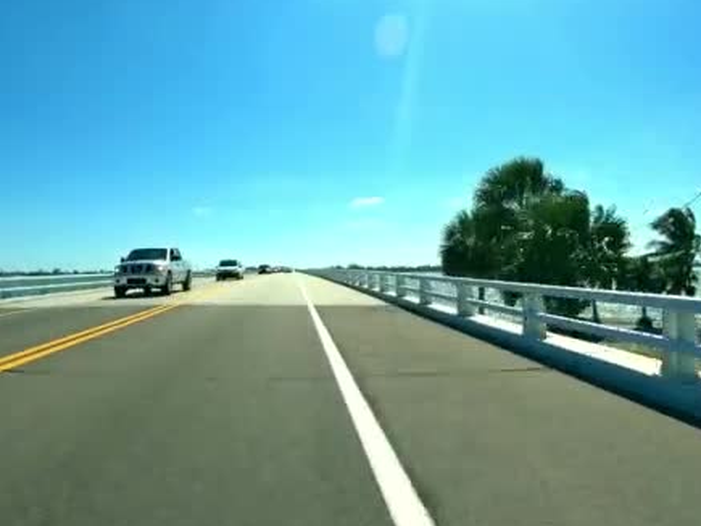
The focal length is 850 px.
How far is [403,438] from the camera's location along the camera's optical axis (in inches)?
287

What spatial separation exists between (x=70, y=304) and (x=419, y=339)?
18.1 meters

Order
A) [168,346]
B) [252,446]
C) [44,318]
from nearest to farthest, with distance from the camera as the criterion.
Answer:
[252,446]
[168,346]
[44,318]

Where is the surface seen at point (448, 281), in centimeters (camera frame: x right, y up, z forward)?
(246, -47, 2126)

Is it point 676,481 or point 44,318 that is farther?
point 44,318

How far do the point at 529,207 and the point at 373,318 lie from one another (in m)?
15.7

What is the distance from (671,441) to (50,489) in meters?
4.91

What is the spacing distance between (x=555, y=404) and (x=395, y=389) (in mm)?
1938

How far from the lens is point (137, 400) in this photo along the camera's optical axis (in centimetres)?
917

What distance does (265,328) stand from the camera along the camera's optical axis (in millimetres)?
19256

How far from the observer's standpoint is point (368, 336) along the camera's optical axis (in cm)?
1713

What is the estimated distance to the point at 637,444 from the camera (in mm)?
6992

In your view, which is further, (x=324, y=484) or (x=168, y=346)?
(x=168, y=346)

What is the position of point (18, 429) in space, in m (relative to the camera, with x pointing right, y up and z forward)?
(-2.99, -1.50, 7.56)

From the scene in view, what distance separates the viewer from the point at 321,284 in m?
57.1

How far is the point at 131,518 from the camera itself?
5.02 meters

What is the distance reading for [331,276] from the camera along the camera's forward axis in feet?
234

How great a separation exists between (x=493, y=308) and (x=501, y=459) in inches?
429

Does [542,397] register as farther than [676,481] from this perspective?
Yes

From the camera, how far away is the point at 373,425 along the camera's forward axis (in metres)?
7.87

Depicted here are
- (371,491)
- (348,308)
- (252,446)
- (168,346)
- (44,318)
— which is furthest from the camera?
(348,308)

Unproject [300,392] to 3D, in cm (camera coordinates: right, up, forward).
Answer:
(-58, -151, 981)

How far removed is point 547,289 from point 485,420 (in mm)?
5645
